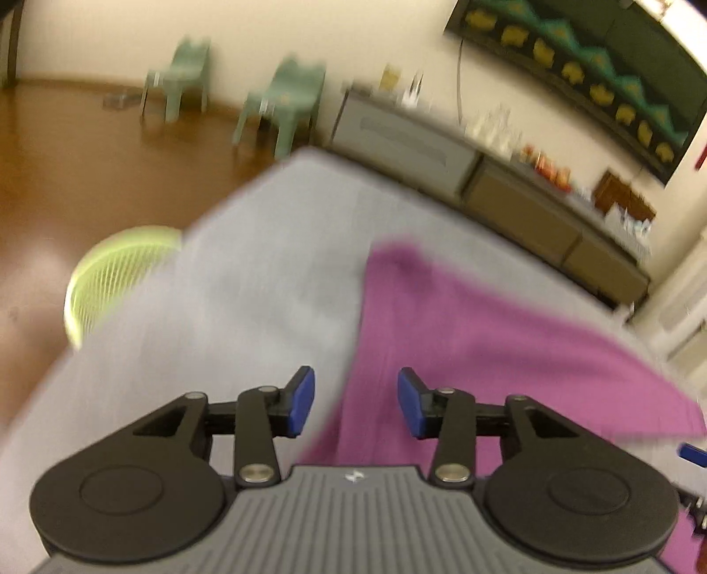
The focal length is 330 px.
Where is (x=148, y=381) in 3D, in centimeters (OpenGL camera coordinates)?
(-16.8, -6.6, -22.0)

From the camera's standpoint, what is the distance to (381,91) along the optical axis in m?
1.440

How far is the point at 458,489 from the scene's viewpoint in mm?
59

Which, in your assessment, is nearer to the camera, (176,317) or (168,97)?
(176,317)

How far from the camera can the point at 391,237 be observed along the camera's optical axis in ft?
1.536

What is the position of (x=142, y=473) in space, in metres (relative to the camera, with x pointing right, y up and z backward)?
(-0.048, -0.039, -0.054)

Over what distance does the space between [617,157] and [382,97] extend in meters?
1.407

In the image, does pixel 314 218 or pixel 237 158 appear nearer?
pixel 314 218

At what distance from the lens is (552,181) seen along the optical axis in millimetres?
1338

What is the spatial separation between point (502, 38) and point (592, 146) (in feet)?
2.594

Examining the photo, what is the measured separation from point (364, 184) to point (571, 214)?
1.264 metres

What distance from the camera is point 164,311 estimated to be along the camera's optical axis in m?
0.268

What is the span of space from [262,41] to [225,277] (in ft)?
6.364

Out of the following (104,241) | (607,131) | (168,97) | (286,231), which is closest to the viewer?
(286,231)

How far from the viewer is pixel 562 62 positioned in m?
1.047

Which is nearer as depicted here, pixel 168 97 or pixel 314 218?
pixel 314 218

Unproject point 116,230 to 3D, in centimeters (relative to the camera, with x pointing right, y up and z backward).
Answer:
(-90.1, 26.3, -96.9)

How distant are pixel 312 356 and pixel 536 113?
181.0 cm

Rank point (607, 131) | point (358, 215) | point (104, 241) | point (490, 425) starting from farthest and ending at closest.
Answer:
point (607, 131)
point (104, 241)
point (358, 215)
point (490, 425)

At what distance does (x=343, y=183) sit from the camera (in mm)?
539

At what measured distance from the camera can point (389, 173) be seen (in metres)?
1.484

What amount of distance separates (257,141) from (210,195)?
2.190ft

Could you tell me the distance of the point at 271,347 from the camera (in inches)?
11.19
